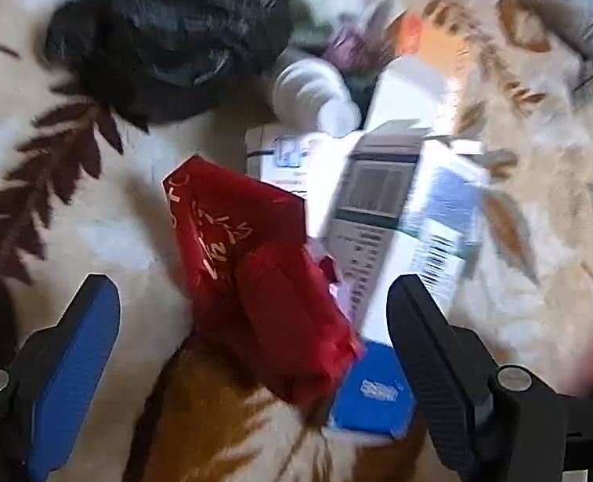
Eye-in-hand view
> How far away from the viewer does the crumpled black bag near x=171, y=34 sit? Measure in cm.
Around 15.7 centimetres.
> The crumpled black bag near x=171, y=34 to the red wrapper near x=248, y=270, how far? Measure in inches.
Just about 3.5 inches.
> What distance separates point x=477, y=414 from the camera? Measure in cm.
I'd say 7.5 centimetres.
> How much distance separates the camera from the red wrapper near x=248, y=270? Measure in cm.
Its depth is about 15.1 centimetres.
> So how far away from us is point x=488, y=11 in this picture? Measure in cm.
The camera is 46.5 centimetres from point x=488, y=11.
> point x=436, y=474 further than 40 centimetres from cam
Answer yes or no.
no
